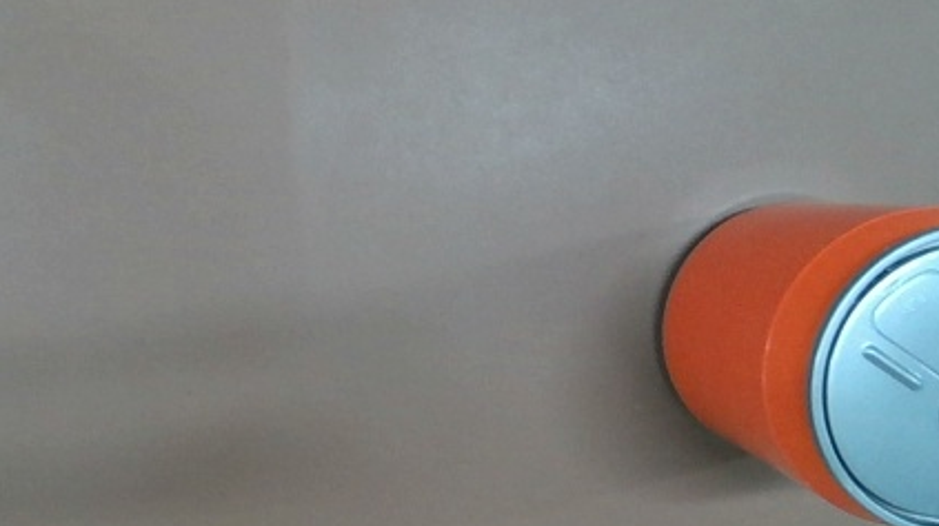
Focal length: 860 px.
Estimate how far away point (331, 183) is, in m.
0.618
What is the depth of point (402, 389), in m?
0.639
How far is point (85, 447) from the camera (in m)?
0.649
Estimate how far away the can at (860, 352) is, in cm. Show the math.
True span ≈ 16.8 cm
Opposite edges: (860, 207), (860, 516)
Span in the image = 516 - 207 = 309 px
Distance from the camera = focal length * true span / span in the image = 860 * 16.8 / 309 = 46.8 cm
